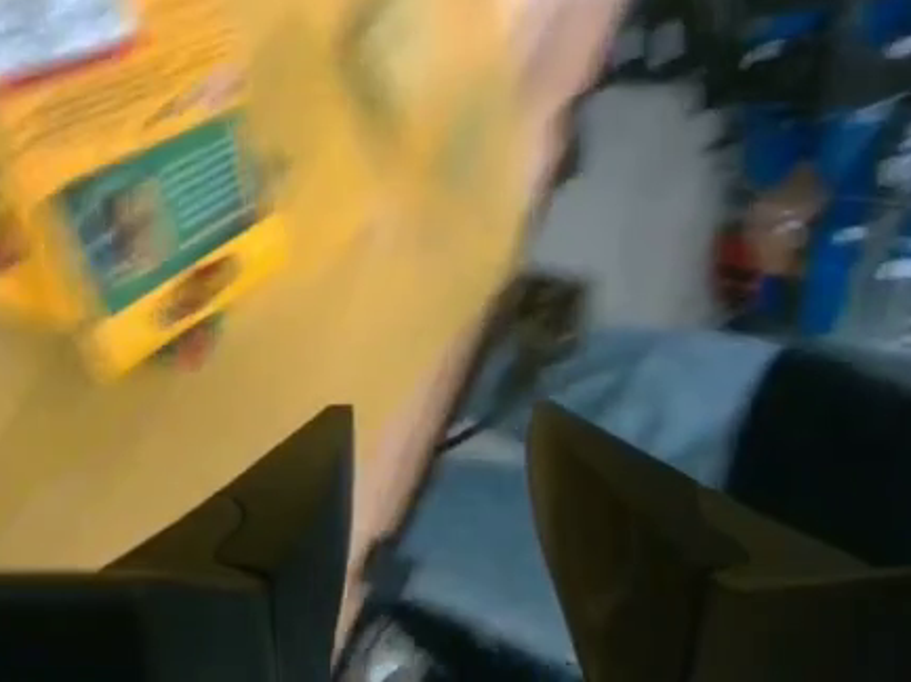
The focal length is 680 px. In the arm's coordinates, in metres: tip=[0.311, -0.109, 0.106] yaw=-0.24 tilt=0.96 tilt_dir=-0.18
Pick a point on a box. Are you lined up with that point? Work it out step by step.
Box: pixel (139, 209)
Spot straight below the gripper: (55, 310)
Offset right in the picture ≈ 0.024 m
Offset up in the picture ≈ 0.022 m
Picture right, in the arm's axes = (cos(yaw), sin(yaw)) = (cos(-0.24), sin(-0.24)) = (0.971, -0.238)
Picture up, in the arm's axes = (-sin(yaw), cos(yaw)) = (0.238, 0.971)
Move = offset right × picture right + offset up × picture up = 0.024 × (0.971, -0.238) + 0.022 × (0.238, 0.971) = (0.029, 0.016) m
Target = tip + move = (0.311, -0.109) + (0.029, 0.016) = (0.340, -0.093) m
Length of the move = √(0.029² + 0.016²) = 0.033 m
Lined up (within 0.02 m)? 0.033 ≥ 0.02, so no
